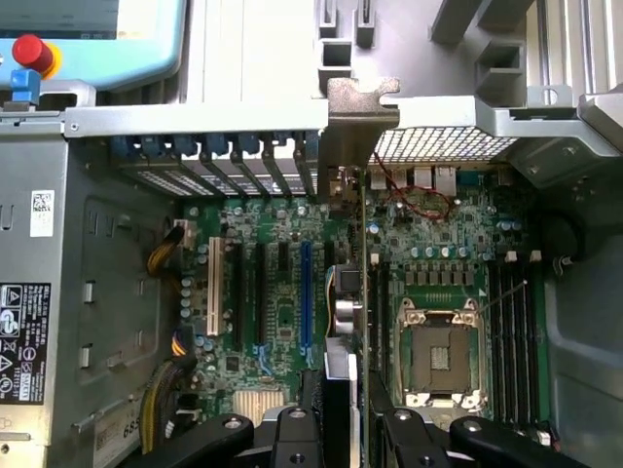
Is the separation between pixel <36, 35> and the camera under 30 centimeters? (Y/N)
N

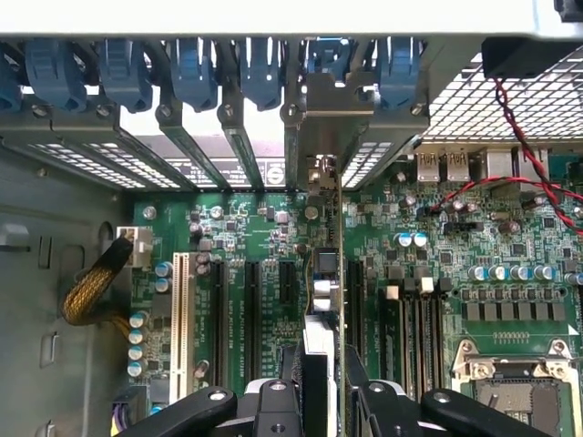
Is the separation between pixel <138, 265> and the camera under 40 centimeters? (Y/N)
Y

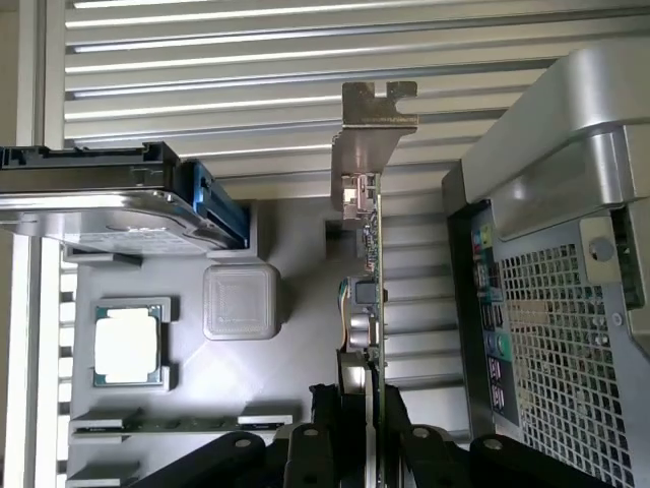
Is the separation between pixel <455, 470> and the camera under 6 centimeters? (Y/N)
N

